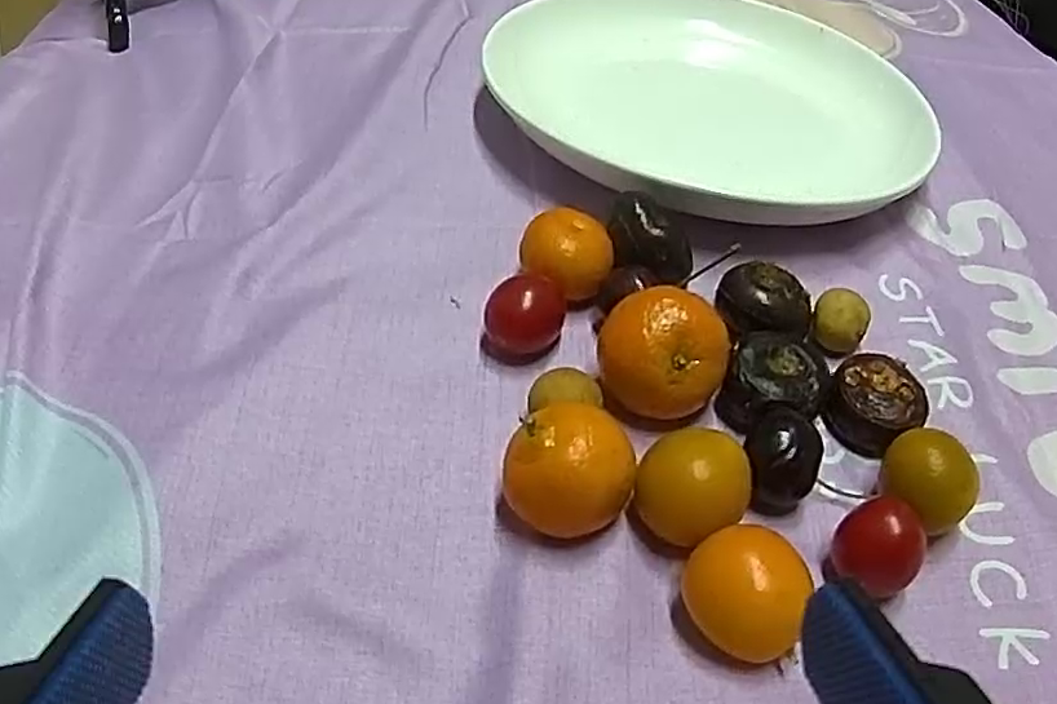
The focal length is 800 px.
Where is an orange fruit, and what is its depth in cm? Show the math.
Pixel: (570, 465)
Opposite edges: (555, 538), (582, 404)
Size in the image = √((582 - 555)² + (538 - 404)²) = 137 px
Physical size ≈ 4.1 cm
Distance = focal length · physical size / size in the image = 800 · 4.1 / 137 = 23.9 cm
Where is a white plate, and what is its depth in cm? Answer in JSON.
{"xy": [742, 110], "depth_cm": 42.3}
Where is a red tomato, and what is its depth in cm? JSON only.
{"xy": [878, 548], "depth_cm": 20.9}
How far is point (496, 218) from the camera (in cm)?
35.6
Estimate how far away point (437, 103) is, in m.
0.43
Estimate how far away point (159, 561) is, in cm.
23.1
